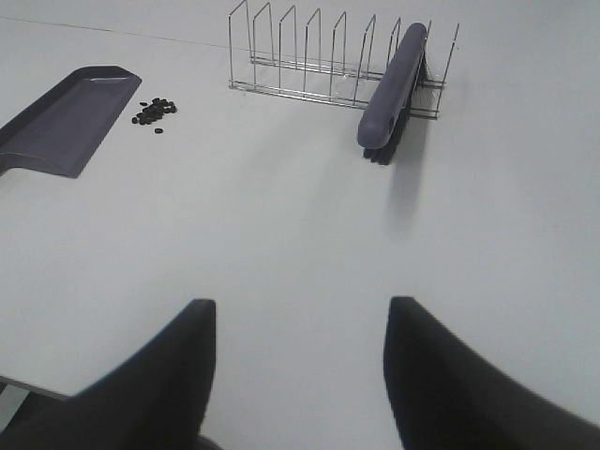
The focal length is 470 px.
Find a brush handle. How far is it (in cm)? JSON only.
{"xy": [380, 116], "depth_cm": 41.2}
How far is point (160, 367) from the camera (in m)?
0.083
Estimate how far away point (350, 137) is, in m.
0.598
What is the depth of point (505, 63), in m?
0.734
